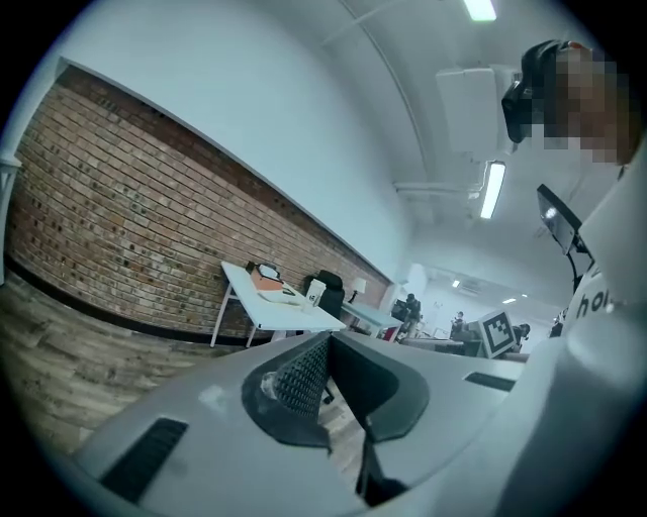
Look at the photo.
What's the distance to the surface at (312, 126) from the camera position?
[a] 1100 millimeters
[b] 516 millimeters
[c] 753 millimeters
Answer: a
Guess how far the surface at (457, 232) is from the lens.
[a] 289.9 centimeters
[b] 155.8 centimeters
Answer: a
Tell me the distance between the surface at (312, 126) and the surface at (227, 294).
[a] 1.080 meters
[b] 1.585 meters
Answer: b
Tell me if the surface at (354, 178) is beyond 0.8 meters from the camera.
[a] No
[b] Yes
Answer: b
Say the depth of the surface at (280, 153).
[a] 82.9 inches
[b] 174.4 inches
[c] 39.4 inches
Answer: c
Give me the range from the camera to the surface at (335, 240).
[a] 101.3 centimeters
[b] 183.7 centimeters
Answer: b
